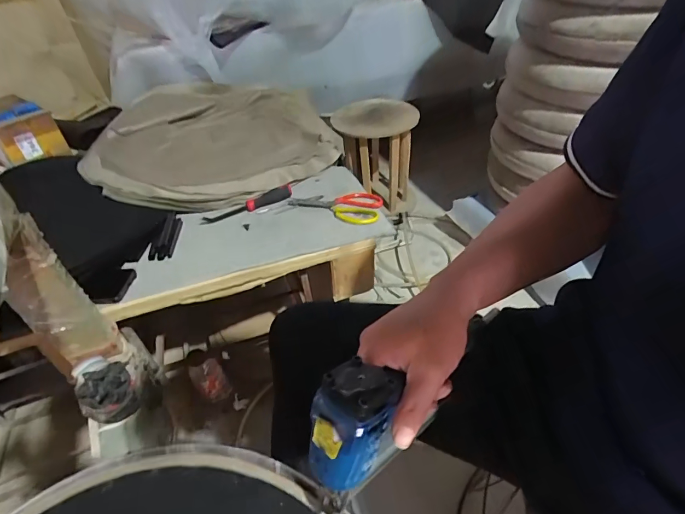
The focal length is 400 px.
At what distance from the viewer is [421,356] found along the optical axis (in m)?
0.32

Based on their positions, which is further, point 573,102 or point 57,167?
point 57,167

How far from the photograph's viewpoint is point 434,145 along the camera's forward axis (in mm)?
1485

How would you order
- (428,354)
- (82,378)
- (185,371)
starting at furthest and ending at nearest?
1. (185,371)
2. (82,378)
3. (428,354)

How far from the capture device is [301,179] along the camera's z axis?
90.9 cm

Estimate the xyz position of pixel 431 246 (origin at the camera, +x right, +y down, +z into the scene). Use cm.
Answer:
(30.9, -3.7, 138.4)

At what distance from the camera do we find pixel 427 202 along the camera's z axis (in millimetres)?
1669

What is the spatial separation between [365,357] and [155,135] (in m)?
1.03

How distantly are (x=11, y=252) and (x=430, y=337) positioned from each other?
47.2 centimetres

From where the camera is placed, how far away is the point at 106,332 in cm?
60.7

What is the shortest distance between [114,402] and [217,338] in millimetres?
527

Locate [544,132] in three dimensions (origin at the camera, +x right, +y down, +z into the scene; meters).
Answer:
(0.504, -0.310, 0.998)

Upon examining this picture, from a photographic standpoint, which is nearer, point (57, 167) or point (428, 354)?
point (428, 354)

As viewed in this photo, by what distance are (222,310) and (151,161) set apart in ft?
1.59

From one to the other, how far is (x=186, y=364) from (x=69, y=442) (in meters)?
0.47

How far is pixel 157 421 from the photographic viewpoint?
23.49 inches

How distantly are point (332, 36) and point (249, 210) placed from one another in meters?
0.69

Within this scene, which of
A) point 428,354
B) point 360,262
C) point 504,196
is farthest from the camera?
point 504,196

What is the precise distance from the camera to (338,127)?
1353mm

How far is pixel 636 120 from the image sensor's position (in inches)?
12.24

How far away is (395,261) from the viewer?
1.37 metres

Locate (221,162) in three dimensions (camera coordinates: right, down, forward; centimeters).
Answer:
(-34.4, -26.8, 113.5)

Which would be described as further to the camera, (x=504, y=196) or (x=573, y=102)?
(x=504, y=196)
